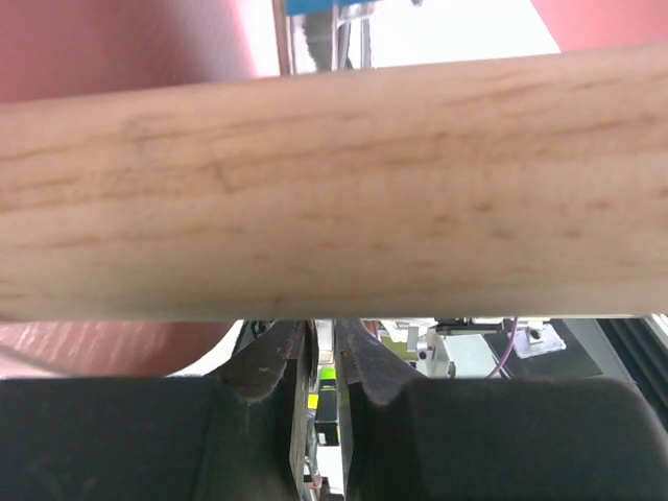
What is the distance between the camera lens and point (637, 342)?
2.209 metres

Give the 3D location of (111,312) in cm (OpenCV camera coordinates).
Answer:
(-2.9, 0.8, 5.5)

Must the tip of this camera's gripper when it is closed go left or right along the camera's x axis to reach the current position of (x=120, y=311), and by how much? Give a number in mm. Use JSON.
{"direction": "left", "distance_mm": 26}

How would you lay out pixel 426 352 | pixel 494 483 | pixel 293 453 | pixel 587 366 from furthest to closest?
pixel 426 352 > pixel 587 366 > pixel 293 453 > pixel 494 483

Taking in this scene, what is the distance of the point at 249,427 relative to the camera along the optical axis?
4.7 centimetres

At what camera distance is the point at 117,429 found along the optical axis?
0.031 metres

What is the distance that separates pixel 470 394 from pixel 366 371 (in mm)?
48

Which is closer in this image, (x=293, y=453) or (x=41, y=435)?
(x=41, y=435)

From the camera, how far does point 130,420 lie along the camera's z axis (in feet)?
0.102

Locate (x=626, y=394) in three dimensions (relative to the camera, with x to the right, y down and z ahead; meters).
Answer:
(0.024, 0.011, 0.033)

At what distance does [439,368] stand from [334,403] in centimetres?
33.2

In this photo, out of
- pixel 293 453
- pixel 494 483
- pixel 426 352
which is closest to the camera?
pixel 494 483

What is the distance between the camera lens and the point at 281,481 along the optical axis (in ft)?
0.238

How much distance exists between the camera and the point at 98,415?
0.031 m

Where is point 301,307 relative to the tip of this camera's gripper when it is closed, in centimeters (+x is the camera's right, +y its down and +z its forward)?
(-0.2, -1.1, -9.5)

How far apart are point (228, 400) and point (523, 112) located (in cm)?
4.3

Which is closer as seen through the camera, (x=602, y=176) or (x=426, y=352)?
(x=602, y=176)

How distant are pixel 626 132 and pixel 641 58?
0.42 inches

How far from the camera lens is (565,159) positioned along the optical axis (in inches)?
1.66

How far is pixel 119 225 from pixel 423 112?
1.47 inches

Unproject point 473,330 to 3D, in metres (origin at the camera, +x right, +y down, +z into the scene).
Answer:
(0.286, 0.147, 0.790)

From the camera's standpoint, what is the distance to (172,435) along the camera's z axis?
0.031 meters

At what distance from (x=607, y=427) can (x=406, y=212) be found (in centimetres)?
2.6

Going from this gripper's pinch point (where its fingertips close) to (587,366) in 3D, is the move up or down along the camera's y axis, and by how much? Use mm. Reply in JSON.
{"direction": "down", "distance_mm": 260}

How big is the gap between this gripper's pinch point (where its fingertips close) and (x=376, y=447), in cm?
9.7

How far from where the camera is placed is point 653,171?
0.041 m

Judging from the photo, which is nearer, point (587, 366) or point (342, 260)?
point (342, 260)
